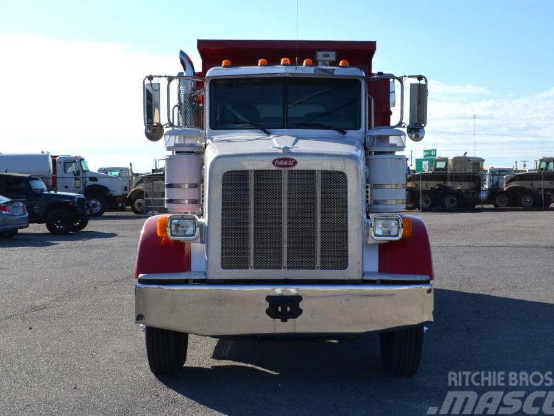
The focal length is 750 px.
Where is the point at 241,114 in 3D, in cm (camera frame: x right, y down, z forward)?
(-34, -91, 734)

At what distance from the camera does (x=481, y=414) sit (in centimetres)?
531

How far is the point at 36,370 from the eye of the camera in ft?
21.4

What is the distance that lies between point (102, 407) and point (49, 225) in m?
18.2

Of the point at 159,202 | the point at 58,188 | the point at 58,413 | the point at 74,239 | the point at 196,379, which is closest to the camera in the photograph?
the point at 58,413

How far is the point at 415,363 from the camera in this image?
6.21m

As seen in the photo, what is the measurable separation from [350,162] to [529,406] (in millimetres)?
2244

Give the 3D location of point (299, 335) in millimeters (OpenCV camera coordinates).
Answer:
(171, 965, 5682)

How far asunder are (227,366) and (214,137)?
212 cm

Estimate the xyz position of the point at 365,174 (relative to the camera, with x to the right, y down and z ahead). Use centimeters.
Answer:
(78, -29, 657)

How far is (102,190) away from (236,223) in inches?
1130

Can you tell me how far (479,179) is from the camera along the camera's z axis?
129 feet

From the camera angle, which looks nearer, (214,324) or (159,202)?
(214,324)

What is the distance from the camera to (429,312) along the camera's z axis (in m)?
5.75

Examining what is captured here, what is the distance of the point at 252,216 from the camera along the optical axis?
5865mm

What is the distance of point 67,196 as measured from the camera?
23048mm

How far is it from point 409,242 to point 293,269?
0.98 m

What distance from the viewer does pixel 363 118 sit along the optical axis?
737 centimetres

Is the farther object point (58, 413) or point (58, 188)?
point (58, 188)

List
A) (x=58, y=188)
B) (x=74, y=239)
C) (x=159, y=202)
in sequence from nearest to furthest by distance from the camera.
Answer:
(x=159, y=202) < (x=74, y=239) < (x=58, y=188)

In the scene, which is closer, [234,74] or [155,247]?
[155,247]

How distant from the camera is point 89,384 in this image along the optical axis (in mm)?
6070

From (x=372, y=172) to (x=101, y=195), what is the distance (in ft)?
93.2
